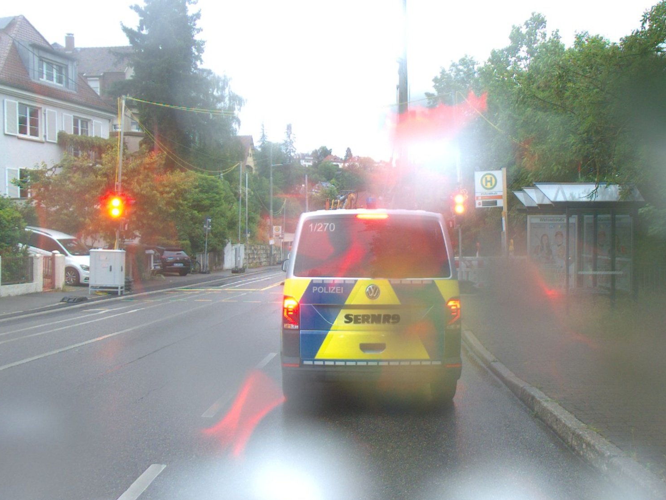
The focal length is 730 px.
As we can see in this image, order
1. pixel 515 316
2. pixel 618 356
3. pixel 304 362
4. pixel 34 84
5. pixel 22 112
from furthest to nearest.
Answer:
pixel 22 112, pixel 34 84, pixel 515 316, pixel 618 356, pixel 304 362

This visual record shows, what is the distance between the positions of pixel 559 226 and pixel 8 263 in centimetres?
1526

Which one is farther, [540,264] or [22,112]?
[22,112]

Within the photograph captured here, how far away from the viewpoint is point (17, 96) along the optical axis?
35211 mm

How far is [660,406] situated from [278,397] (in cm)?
355

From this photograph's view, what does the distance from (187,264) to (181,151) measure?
14235 mm

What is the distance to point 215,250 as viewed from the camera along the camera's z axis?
44378 millimetres

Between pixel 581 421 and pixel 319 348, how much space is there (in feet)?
8.08

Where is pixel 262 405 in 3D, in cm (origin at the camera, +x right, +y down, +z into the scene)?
(-68, 142, 700)

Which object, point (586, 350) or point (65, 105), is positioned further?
point (65, 105)

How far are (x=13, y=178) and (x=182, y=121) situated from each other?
1567 cm

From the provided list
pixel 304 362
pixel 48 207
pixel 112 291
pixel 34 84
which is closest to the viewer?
pixel 304 362

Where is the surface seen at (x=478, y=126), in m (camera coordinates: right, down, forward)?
(6.62, -5.33, 32.77)

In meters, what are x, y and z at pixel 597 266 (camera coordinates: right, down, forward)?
(6.38, 0.38, 17.34)

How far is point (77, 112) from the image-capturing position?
39.2m

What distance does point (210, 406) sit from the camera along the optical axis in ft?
23.8

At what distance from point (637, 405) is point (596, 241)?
11345mm

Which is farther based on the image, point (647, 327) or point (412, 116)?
point (412, 116)

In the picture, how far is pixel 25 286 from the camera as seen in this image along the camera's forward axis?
2129 centimetres

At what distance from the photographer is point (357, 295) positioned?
6.97 meters

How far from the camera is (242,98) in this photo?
64.4 meters

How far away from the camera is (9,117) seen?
114 ft

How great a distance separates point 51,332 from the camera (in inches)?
524
